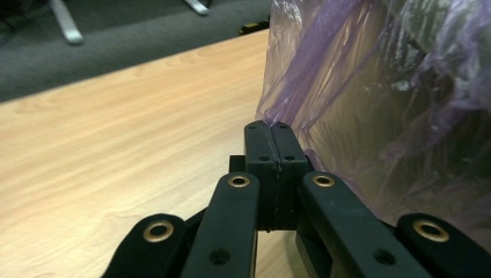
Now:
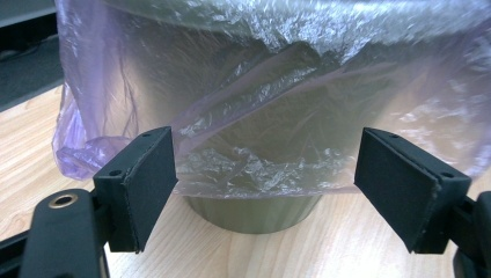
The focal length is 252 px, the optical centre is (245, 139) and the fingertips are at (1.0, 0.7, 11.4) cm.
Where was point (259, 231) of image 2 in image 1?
out of view
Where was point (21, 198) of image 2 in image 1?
[117, 193]
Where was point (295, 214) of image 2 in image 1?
out of view
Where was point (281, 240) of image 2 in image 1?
out of view
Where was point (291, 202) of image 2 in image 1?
out of view
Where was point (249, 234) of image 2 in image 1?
out of view
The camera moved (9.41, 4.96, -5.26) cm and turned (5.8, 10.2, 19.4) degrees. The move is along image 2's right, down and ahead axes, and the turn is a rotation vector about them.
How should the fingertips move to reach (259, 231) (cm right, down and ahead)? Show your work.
In image 1: out of view, so can't triangulate
Depth by eye ≈ 22.4 cm
Right of the camera = (x - centre x) × depth / focal length = (259 - 245) × 22.4 / 252 = 1.2 cm
Down from the camera = (y - centre y) × depth / focal length = (231 - 139) × 22.4 / 252 = 8.2 cm
From the fingertips = (right, down, depth) - fingertips = (1.2, 8.2, 22.4) - (1.0, 0.7, 11.4) = (0.2, 7.5, 11.0) cm
Between the fingers? no
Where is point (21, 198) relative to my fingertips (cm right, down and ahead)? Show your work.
In image 1: (117, 193)
Lens distortion: small
With the camera's turn undone = (117, 193) rotated by (-5.8, -10.2, -19.4) degrees = (84, 282)
Disparity in y = 282 - 198 = 84 px
Pixels from centre = 282 - 139 = 143 px
Depth = (focal length × move down - pixels from centre × move ahead) / disparity = (252 × 4.96 - 143 × (-5.26)) / 84 = (1249.92 - (-752.18)) / 84 = 2002.1 / 84 = 23.8 cm
Right of the camera ≈ -21.4 cm
Down from the camera ≈ 5.7 cm
From the fingertips = (right, down, depth) - fingertips = (-21.4, 5.7, 23.8) - (1.0, 0.7, 11.4) = (-22.4, 5.0, 12.4) cm
Between the fingers? no
